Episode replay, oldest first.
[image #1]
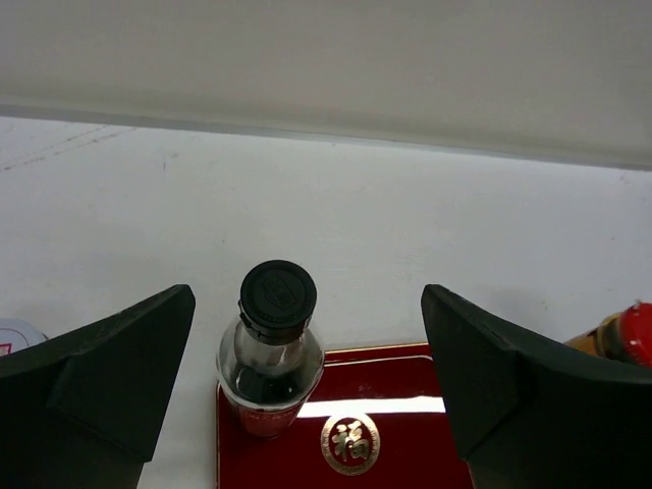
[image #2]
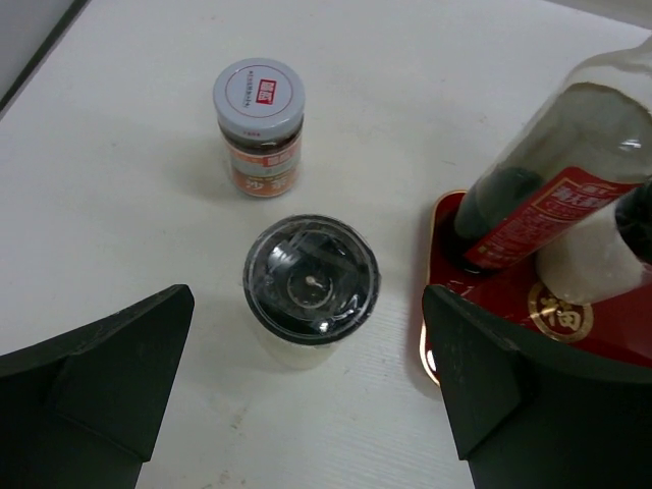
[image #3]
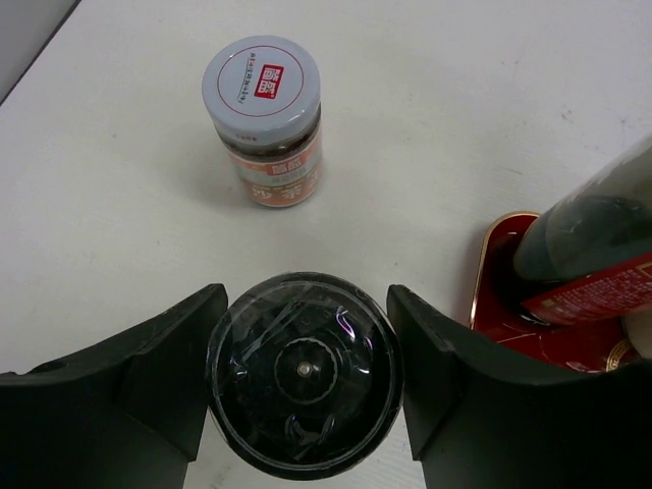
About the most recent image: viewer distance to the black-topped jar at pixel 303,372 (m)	0.110
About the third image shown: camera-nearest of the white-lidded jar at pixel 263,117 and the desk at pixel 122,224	white-lidded jar
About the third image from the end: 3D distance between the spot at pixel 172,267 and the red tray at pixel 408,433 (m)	0.294
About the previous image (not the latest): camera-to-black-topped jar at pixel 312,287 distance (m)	0.181
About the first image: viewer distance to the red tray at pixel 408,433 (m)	0.377
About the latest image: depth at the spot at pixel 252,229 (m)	0.278
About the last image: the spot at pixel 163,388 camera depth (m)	0.092
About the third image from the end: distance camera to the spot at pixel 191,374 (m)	0.377
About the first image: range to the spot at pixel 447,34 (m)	0.457
